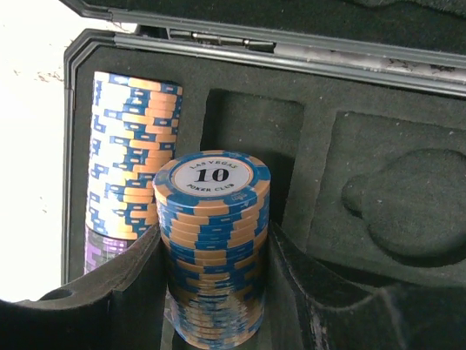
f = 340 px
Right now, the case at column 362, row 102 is 3.0in from the gripper tips.
